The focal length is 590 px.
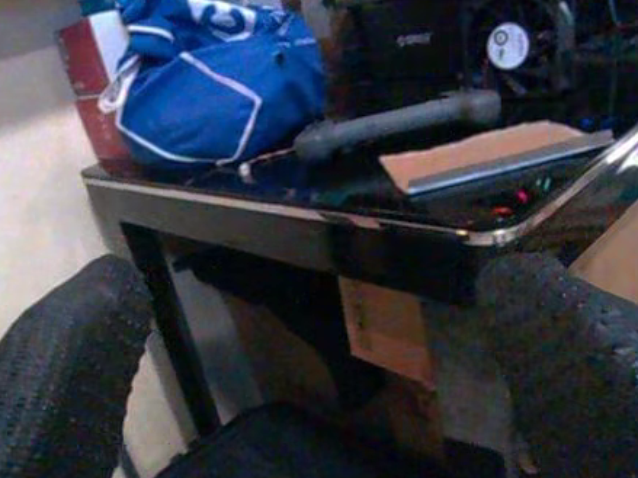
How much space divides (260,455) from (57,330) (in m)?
0.859

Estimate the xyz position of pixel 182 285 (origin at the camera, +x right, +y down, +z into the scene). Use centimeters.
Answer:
(-23.4, 7.9, 98.9)

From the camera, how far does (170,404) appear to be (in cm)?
108.7

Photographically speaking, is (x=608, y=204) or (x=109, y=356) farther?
(x=608, y=204)

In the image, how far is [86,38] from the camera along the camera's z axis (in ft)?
2.611

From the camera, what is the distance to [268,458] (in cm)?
86.6

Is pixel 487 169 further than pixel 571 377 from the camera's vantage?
Yes

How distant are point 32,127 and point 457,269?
0.714 metres

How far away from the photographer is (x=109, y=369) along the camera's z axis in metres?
0.083

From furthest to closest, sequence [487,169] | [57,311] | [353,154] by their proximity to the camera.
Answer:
[353,154], [487,169], [57,311]

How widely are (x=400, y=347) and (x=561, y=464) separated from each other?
59.5 cm

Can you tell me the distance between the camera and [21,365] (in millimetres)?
67

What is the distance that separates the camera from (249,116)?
0.654 m

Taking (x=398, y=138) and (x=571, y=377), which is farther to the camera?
(x=398, y=138)

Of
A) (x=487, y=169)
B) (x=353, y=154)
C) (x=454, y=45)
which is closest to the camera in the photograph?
(x=487, y=169)

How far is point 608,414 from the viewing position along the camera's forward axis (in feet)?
0.238

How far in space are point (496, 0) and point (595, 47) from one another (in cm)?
21.4

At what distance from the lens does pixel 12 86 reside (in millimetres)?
839

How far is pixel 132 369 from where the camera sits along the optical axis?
9.6 cm

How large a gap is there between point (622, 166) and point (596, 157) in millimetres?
44

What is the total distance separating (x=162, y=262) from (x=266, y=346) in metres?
0.229

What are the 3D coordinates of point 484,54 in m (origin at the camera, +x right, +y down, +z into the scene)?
(0.182, -0.205, 0.671)

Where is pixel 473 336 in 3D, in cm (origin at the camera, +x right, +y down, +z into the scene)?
(11.5, 7.4, 45.9)
